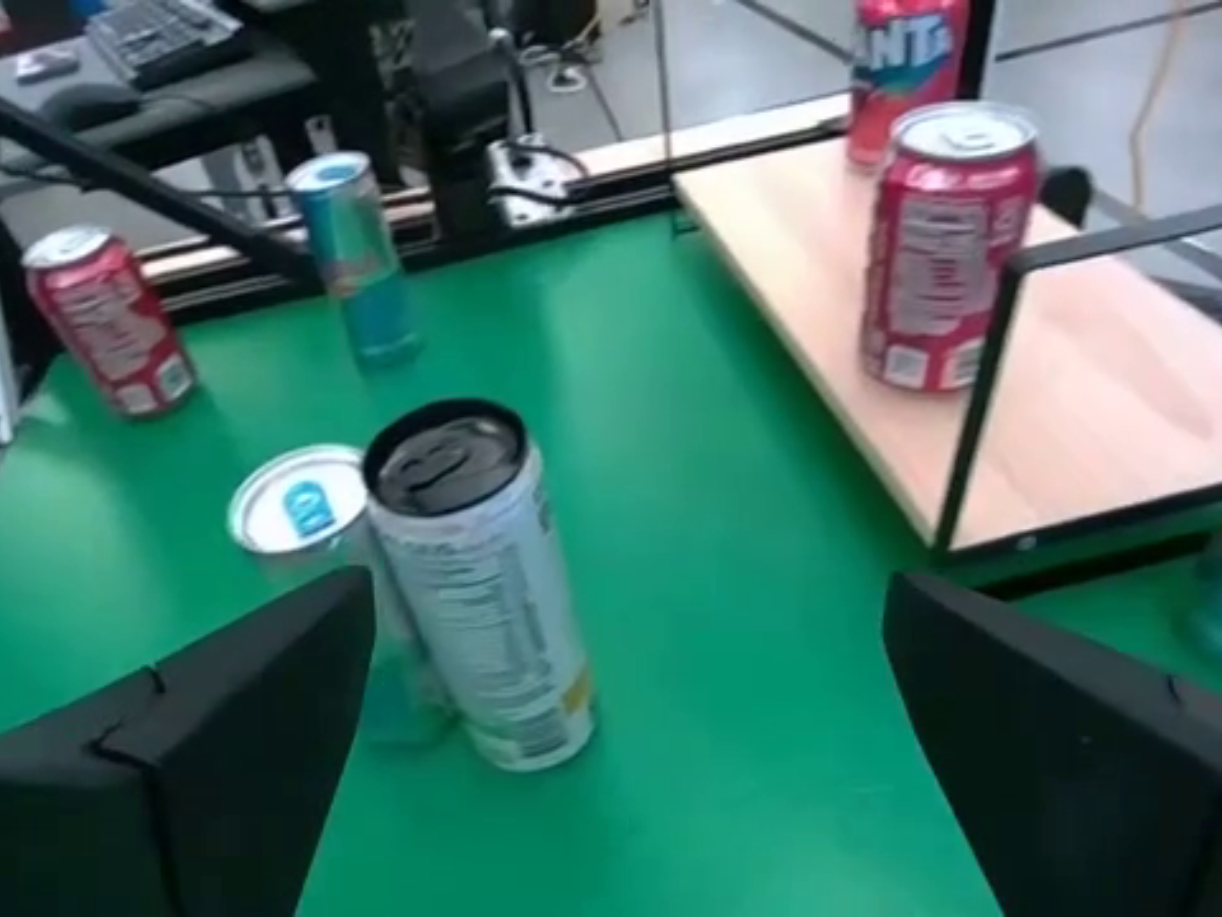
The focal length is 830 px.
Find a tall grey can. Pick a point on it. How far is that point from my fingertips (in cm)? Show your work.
Where the fingertips would meet: at (639, 603), depth ≈ 10.9 cm
Tall grey can: at (474, 587), depth ≈ 25.9 cm
Forward = object depth - fingertip depth = 25.9 - 10.9 = 15.0 cm
Right of the fingertips ≈ -3.7 cm
Down from the fingertips ≈ 2.0 cm
Straight-line distance = √(forward² + right² + down²) = √(15.0² + (-3.7)² + 2.0²) = 15.6 cm
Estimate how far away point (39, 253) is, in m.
0.510
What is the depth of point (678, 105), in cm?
311.4
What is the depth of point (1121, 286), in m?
0.454
